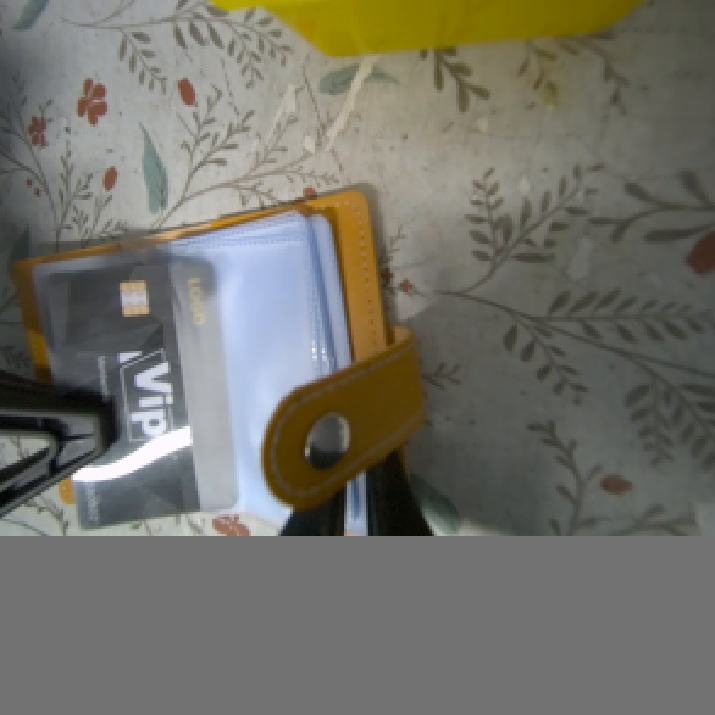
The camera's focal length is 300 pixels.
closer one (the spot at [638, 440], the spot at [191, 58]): the spot at [638, 440]
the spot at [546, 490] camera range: 86 millimeters
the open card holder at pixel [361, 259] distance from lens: 91 millimeters
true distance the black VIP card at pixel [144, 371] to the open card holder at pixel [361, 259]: 87 millimeters
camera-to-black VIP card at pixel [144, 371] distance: 108 millimeters
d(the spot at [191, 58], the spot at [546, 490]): 171 millimeters
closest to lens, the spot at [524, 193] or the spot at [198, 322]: the spot at [524, 193]
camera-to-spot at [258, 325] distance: 101 millimeters
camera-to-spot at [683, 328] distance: 72 millimeters
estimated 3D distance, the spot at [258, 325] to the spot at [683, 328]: 115 millimeters
